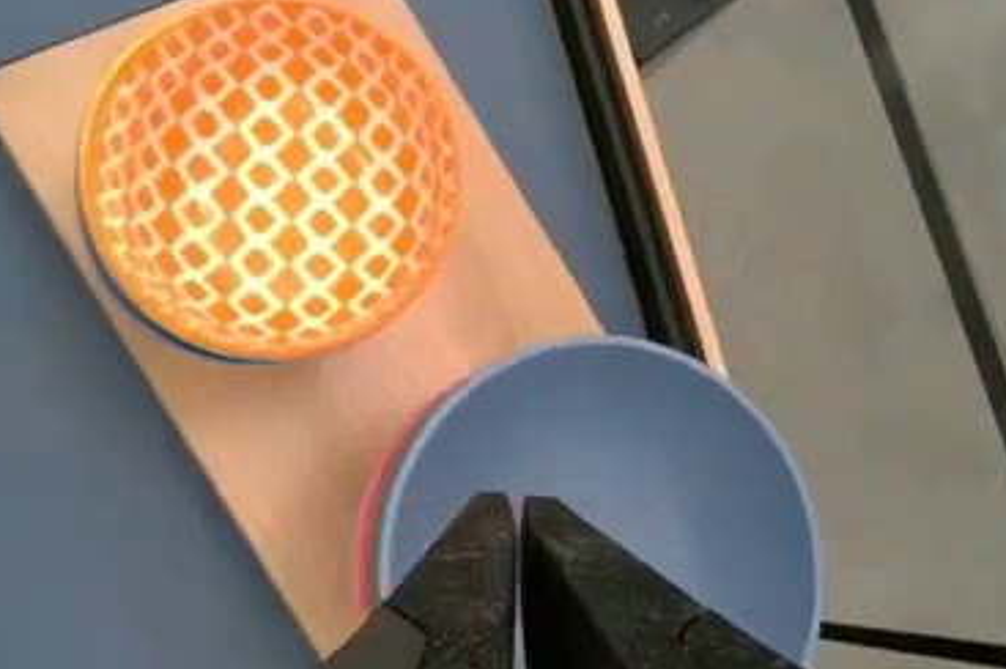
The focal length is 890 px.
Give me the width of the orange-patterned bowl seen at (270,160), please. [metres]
0.121 meters
